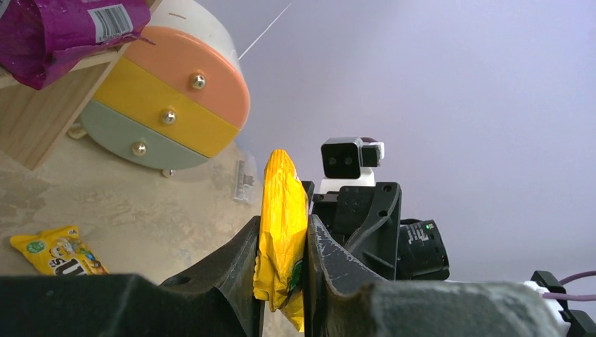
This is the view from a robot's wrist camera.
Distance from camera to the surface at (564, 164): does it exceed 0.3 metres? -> Yes.
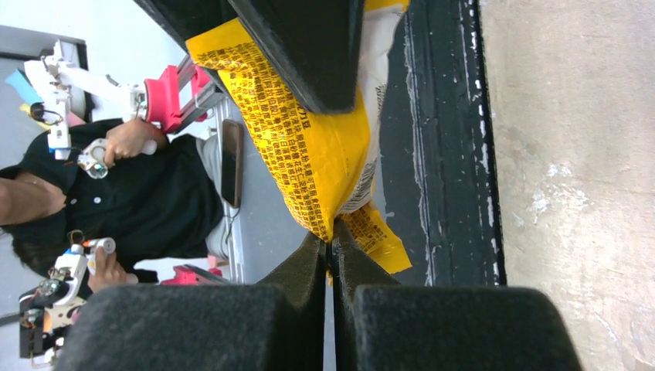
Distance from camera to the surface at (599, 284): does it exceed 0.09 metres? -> Yes.
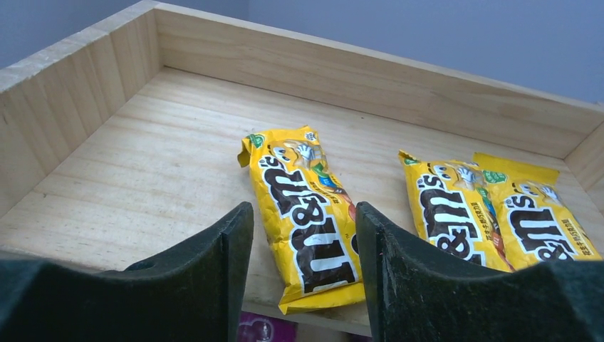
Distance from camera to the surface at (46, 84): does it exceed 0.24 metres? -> No.
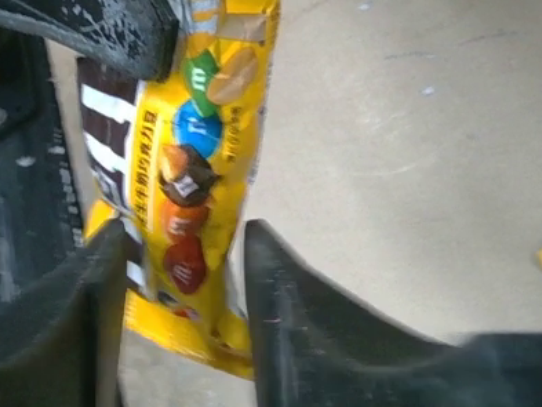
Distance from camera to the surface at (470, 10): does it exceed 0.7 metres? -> No.
